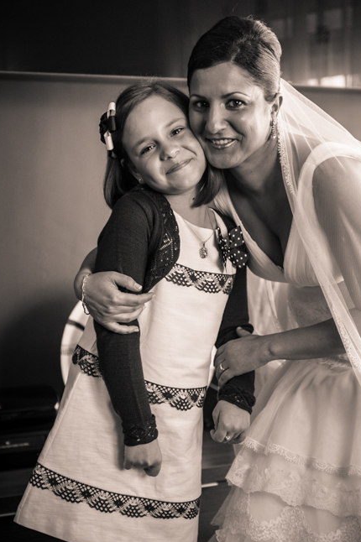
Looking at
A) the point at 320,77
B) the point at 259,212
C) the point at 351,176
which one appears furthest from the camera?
the point at 320,77

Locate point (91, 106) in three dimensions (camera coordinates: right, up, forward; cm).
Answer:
(-33, 62, 243)

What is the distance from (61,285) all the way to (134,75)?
2.96 ft

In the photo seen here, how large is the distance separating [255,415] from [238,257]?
36cm

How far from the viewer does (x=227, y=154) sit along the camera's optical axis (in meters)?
1.19

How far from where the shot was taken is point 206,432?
240cm

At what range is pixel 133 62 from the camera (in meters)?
1.93

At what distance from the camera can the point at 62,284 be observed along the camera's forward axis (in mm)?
2480

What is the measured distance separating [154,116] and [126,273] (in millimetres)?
292

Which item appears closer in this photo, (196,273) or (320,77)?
(196,273)

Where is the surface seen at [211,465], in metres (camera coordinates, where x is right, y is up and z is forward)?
(0.11, -0.67, 2.26)

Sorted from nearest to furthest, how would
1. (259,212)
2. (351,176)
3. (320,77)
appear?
(351,176) → (259,212) → (320,77)

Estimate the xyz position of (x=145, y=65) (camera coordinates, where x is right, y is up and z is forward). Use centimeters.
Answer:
(-11, 62, 195)

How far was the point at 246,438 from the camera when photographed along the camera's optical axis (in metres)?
1.28

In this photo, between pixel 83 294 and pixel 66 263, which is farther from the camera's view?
pixel 66 263

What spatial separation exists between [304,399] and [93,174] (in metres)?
1.44

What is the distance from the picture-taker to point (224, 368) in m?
1.27

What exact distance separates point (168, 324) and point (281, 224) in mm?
312

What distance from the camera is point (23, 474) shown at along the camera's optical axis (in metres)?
2.11

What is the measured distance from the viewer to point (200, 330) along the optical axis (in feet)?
4.05

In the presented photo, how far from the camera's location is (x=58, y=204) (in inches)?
95.7

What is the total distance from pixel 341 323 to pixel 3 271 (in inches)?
62.7
